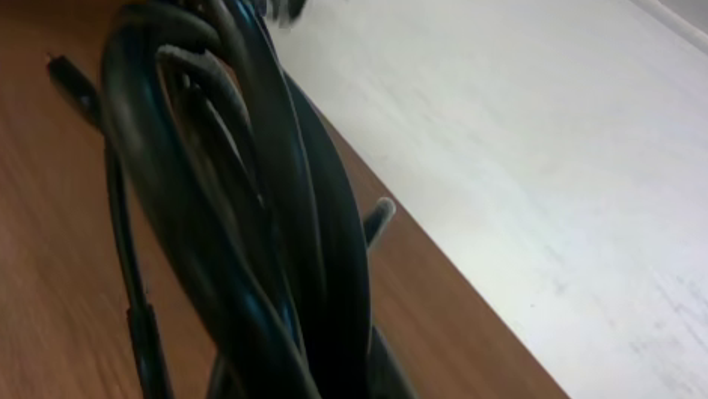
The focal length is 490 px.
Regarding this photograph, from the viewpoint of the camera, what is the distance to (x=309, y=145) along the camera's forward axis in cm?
8.0

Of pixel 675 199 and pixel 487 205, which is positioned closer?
pixel 675 199

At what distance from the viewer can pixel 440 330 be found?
0.582m

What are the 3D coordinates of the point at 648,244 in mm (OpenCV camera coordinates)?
(276, 42, 470)

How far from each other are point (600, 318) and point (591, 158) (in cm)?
17.5

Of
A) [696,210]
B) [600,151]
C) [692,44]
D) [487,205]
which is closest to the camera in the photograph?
[692,44]

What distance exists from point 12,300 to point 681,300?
60.9 cm

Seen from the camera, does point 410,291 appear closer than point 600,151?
No

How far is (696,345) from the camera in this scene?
1.545ft

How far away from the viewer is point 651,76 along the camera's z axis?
0.422 meters

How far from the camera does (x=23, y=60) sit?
593mm

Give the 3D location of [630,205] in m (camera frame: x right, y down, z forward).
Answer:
(0.261, 0.005, 0.471)

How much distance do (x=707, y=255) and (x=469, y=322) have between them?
257mm

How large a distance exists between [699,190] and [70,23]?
78.0 cm

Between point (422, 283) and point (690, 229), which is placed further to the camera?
point (422, 283)

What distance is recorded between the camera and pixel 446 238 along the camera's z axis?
65.0 cm

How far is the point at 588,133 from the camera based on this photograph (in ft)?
1.560

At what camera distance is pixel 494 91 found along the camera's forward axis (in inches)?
20.88

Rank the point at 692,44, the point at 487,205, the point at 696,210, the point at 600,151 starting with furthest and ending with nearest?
the point at 487,205, the point at 600,151, the point at 696,210, the point at 692,44

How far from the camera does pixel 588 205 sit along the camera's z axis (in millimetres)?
499

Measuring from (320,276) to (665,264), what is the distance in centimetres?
48.9

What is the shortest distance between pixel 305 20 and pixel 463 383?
53.0 cm

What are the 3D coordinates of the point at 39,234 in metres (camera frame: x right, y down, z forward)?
(-0.310, 0.034, 0.470)
